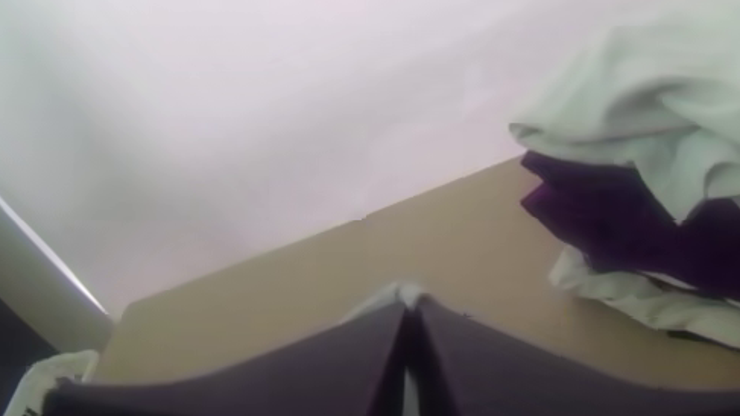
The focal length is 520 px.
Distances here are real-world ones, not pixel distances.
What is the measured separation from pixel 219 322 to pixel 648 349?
58.0 cm

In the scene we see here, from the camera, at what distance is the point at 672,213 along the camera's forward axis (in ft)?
0.855

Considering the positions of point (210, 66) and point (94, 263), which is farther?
point (94, 263)

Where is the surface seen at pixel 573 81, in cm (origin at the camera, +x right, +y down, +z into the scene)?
(13.0, -8.1, 31.0)

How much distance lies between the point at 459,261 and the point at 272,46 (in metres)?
0.400

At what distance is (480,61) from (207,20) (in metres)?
0.391

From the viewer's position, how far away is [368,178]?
0.822 m

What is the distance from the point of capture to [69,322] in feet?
4.731

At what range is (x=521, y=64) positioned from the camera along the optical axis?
652 millimetres

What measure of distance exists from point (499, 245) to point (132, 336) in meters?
0.698

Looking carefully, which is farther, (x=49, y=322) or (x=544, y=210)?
(x=49, y=322)

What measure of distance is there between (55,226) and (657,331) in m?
1.243

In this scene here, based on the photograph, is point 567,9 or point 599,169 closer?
point 599,169

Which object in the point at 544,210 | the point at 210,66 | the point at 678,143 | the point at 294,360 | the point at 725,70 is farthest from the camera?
the point at 210,66

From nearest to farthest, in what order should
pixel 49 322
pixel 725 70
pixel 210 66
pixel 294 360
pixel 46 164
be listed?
pixel 294 360 < pixel 725 70 < pixel 210 66 < pixel 46 164 < pixel 49 322

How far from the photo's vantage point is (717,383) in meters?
0.286

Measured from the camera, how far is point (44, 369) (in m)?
1.020

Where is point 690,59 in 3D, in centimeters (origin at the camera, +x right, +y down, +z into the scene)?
(17.6, -8.1, 24.1)

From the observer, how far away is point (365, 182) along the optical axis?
829 mm

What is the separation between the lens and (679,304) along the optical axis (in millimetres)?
320

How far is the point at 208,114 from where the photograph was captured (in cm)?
80.0

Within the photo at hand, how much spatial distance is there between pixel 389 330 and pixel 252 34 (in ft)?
2.259

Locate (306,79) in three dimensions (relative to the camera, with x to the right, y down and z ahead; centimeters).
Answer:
(-9.3, -18.2, 72.9)
